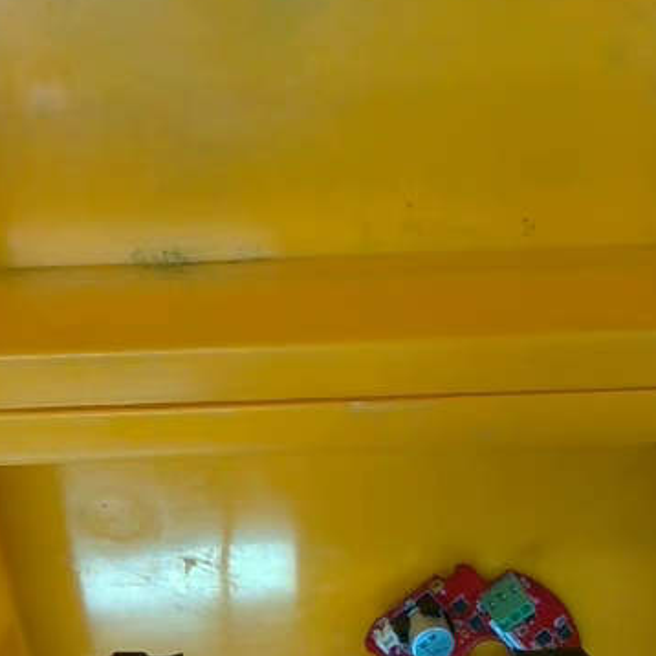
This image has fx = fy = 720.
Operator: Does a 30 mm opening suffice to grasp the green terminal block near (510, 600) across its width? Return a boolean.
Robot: true
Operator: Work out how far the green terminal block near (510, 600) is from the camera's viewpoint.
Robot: 27.1 cm
